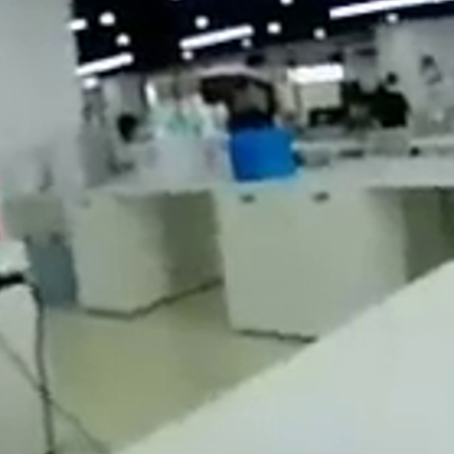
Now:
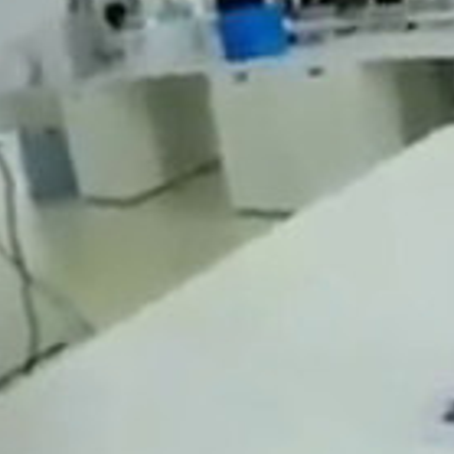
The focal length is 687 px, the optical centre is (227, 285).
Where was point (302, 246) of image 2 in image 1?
[309, 382]
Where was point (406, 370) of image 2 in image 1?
out of view
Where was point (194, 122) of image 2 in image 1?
[199, 239]
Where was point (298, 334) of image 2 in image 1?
out of view
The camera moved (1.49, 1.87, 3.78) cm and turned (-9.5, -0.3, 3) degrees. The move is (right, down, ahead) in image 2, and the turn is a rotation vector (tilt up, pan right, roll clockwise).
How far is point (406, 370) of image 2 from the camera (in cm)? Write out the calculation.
Match in image 1: out of view, so can't triangulate
Estimated depth ≈ 45.9 cm
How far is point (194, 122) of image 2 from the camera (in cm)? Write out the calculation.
Match in image 1: (199, 239)
Lens distortion: small
Corrected for the turn = (199, 239) rotated by (9.5, 0.3, -3) degrees = (196, 124)
Parallax in x = 196 - 194 = 2 px, too small to triangulate
Estimated depth ≈ 389.0 cm
